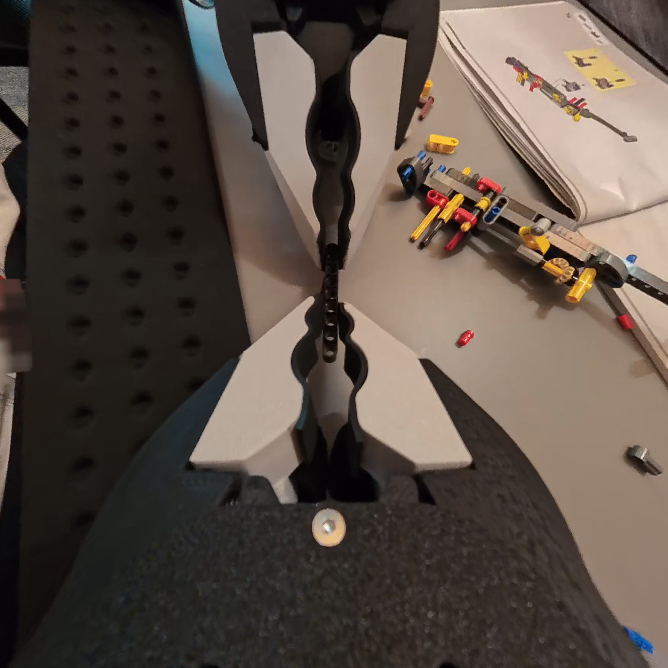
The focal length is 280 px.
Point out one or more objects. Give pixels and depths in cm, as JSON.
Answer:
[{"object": "booklet", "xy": [564, 108], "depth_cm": 25.2}]

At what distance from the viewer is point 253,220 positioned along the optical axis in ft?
0.611

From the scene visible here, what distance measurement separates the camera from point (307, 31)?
0.413 ft

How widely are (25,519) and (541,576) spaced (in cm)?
17.1

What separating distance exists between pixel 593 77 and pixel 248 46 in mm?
354

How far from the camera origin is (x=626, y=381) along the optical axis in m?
0.184

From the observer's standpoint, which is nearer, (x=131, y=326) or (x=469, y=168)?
(x=131, y=326)

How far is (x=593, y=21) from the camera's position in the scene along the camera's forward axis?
31.1 cm

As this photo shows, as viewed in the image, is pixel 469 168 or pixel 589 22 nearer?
pixel 469 168

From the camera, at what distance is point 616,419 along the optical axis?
0.175m

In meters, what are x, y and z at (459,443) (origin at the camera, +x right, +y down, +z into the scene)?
(0.030, 0.027, 0.068)

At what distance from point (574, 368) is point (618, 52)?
1.191 feet

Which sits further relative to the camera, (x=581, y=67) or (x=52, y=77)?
(x=581, y=67)

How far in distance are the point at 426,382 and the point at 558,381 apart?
14.8 cm

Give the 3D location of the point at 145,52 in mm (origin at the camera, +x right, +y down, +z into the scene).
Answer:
(-128, -192, 191)

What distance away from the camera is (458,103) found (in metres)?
0.245

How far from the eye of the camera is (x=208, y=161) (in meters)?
0.182

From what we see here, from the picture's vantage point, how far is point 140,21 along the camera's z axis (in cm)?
19.9
